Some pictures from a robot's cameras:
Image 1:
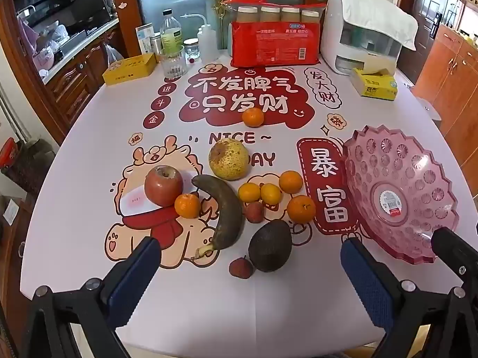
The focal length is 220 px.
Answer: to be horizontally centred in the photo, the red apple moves right.
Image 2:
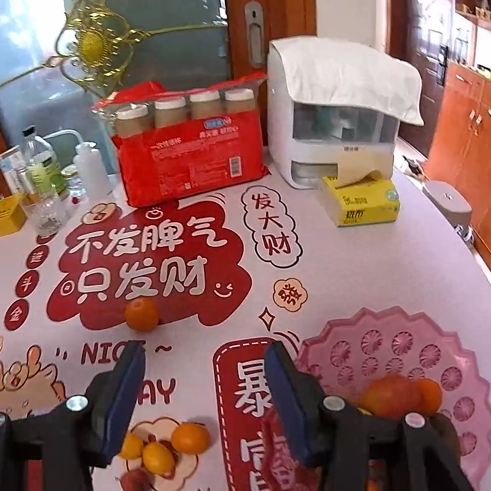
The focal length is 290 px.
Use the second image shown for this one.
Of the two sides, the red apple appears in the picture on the right.
